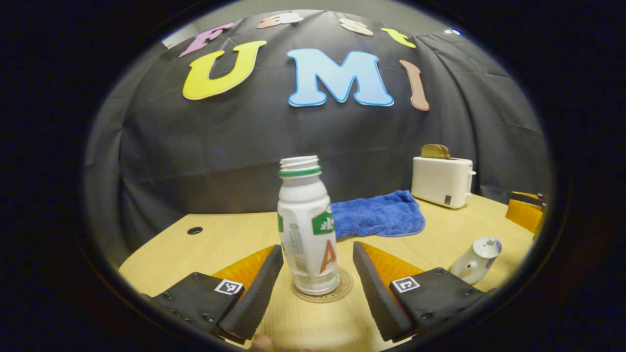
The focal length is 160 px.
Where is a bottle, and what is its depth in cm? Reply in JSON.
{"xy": [307, 230], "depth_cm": 13.6}
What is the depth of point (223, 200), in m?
0.486
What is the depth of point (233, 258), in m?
0.271
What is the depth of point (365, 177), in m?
0.530
